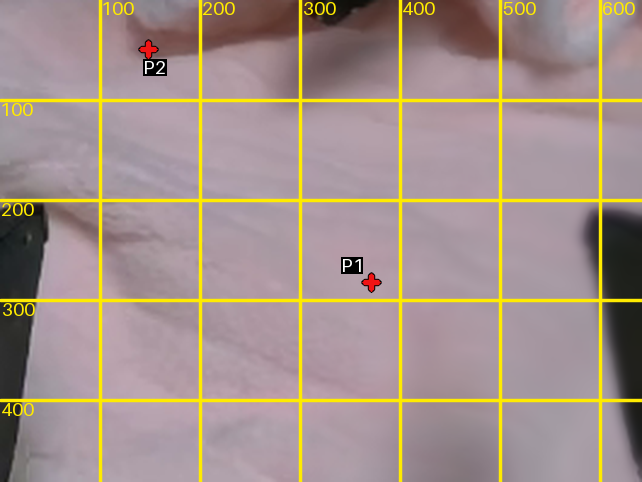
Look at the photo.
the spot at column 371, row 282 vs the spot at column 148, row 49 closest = the spot at column 371, row 282
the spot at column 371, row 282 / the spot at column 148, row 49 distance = 10 centimeters
